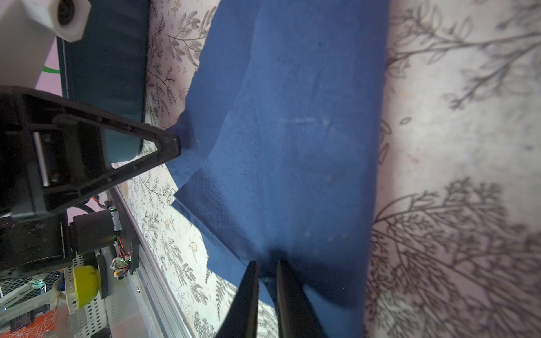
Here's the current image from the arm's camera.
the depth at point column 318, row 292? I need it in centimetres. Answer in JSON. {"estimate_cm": 8.1}
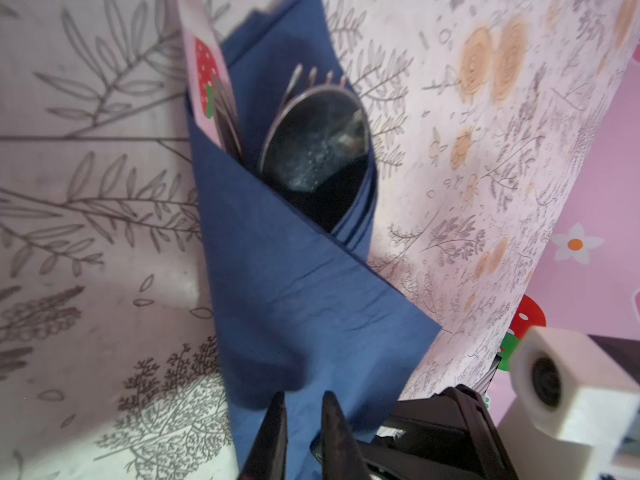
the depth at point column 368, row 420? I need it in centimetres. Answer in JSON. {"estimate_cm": 14.5}
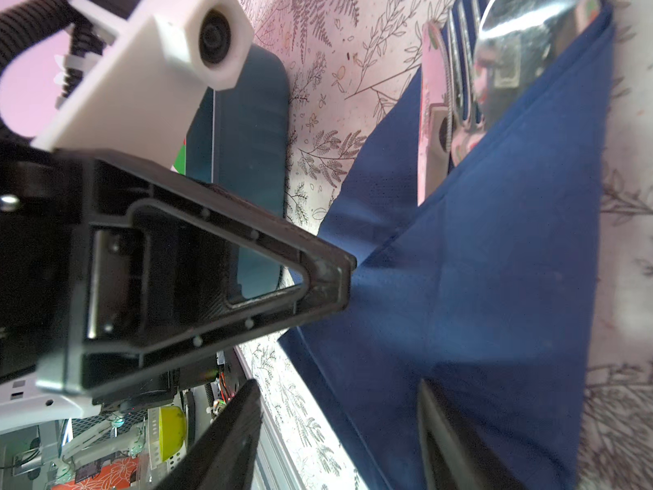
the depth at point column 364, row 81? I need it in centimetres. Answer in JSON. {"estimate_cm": 16.5}
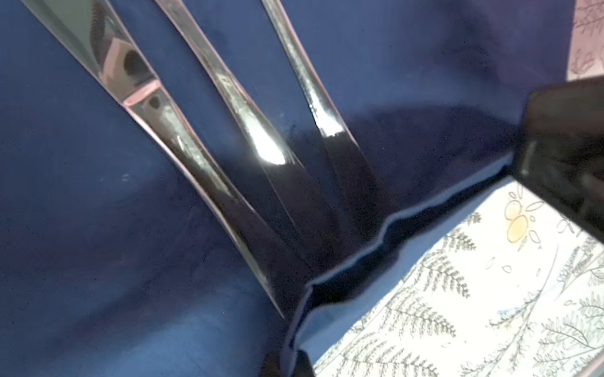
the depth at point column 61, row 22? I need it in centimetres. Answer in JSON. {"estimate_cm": 9.0}
